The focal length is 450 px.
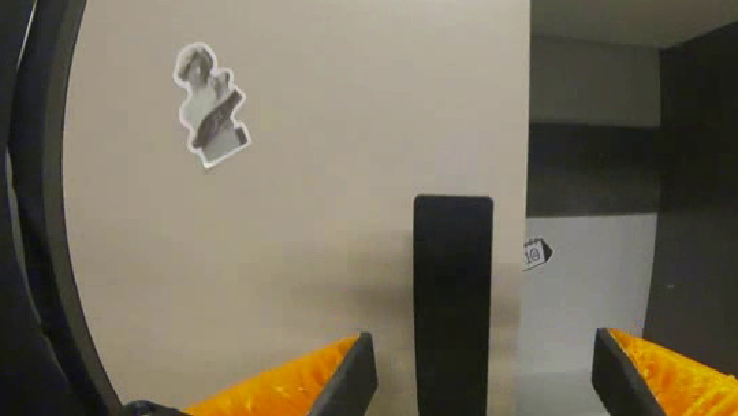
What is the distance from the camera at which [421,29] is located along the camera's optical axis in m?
0.168

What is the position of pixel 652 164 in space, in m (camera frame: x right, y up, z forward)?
(0.324, 0.050, 0.424)

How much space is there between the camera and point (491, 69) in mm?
167

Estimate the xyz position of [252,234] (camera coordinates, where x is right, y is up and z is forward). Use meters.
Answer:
(-0.052, -0.014, 0.188)

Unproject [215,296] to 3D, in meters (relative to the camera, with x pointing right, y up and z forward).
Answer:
(-0.074, -0.048, 0.195)

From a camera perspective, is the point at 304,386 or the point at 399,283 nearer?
the point at 304,386

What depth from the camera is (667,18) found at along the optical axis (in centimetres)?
28.1

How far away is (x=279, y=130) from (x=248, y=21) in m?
0.058

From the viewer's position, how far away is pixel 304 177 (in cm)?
18.2

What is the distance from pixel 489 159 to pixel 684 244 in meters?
0.347

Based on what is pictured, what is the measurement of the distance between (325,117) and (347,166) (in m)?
0.025

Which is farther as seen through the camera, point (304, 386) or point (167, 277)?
point (167, 277)

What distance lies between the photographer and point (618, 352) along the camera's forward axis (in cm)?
11.8

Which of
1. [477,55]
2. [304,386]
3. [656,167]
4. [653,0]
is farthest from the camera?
[656,167]

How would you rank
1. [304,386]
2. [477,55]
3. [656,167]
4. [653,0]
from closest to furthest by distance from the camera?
[304,386] → [477,55] → [653,0] → [656,167]

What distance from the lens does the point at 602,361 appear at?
0.425 feet

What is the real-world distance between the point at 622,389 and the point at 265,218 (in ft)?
0.501

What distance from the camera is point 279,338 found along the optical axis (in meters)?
0.195

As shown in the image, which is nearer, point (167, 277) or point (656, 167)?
point (167, 277)

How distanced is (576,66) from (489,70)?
0.325 meters

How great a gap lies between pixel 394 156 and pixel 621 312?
0.451 metres

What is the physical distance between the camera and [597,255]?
458mm

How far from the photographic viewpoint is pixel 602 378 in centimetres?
12.8
